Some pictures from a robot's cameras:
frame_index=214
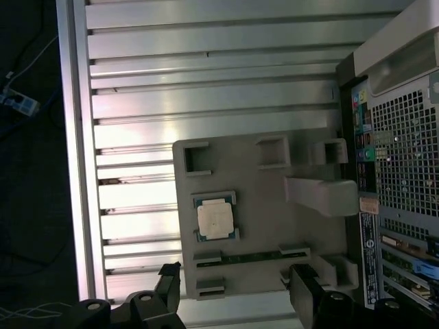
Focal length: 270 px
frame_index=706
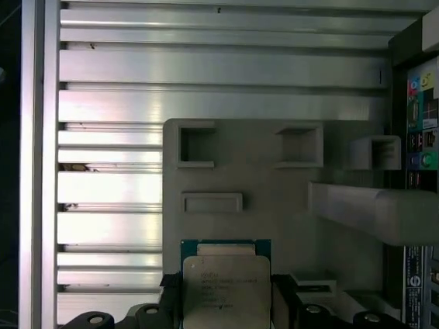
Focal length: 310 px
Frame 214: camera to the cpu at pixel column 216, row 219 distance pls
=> Around 337 mm.
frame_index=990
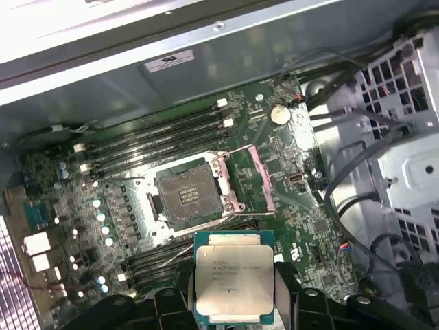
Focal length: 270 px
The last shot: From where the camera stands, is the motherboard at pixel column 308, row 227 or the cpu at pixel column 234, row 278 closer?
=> Looks like the cpu.
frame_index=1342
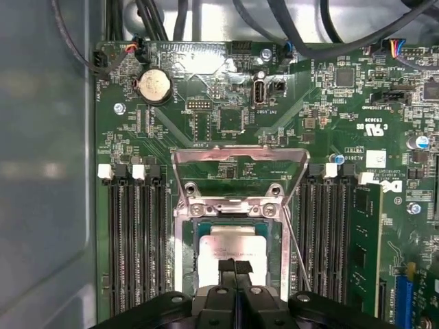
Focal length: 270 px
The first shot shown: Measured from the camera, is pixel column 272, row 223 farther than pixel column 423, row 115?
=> Yes.
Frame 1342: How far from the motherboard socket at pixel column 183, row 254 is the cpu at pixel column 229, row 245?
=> Approximately 32 mm.
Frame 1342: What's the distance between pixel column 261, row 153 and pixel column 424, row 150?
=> Around 110 mm, point to point.
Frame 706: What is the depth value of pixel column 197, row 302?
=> Somewhere near 141 mm.
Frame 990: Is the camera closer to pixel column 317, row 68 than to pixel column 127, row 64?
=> No.
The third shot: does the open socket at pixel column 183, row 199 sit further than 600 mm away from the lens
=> No.
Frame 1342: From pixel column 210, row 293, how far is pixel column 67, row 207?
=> Approximately 96 mm.
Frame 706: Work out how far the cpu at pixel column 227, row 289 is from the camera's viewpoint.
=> Around 143 mm.
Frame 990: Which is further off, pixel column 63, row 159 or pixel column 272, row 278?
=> Farther: pixel column 63, row 159
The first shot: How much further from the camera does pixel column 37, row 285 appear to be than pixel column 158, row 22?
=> Just about 811 mm.
